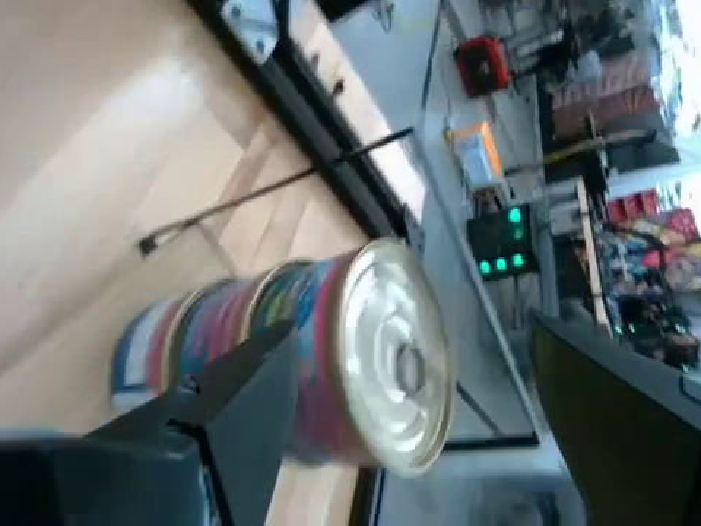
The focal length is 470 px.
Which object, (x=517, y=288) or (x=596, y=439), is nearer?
(x=596, y=439)

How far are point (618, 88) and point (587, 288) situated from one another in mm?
1963

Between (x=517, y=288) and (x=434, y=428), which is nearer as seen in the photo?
(x=434, y=428)

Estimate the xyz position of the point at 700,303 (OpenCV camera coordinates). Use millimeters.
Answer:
(2501, 287, 3258)

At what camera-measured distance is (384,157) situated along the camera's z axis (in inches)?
23.43

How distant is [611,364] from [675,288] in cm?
403.7

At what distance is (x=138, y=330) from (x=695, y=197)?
4251 millimetres

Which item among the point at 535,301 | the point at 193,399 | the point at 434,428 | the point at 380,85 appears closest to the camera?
the point at 193,399

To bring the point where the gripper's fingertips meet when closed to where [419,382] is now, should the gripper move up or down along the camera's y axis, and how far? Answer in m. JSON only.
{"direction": "down", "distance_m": 0.029}

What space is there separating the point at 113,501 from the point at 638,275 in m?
4.10

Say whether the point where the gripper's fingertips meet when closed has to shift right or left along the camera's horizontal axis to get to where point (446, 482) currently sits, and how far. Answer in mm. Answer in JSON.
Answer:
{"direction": "right", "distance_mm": 491}

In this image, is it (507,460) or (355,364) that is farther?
(507,460)

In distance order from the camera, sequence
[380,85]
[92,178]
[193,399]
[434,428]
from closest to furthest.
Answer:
[193,399], [434,428], [92,178], [380,85]

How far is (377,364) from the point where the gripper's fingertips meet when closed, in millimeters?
60

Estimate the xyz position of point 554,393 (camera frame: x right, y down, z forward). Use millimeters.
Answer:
(41, 26, 93)

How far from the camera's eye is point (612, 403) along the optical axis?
0.07 m

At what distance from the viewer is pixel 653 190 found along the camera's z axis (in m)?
3.62

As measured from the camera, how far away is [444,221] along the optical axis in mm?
3346

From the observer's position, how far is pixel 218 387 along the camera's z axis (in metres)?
0.07

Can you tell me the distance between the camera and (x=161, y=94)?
0.33 metres

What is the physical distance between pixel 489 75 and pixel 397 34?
132.1 centimetres

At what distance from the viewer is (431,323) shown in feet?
0.68

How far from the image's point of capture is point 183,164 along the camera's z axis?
327 mm

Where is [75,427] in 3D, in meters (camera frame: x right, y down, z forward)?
(-0.112, 0.067, 0.196)

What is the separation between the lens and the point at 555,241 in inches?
137.22

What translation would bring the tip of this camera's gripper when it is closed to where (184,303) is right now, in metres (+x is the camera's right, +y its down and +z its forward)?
(-0.089, 0.000, 0.106)

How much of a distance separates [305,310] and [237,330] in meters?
0.03
